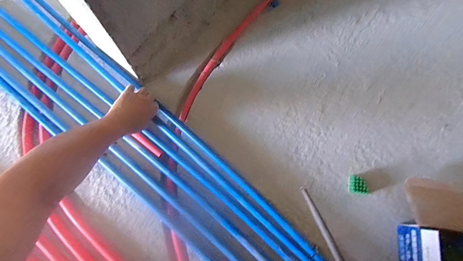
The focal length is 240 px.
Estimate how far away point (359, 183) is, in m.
0.574
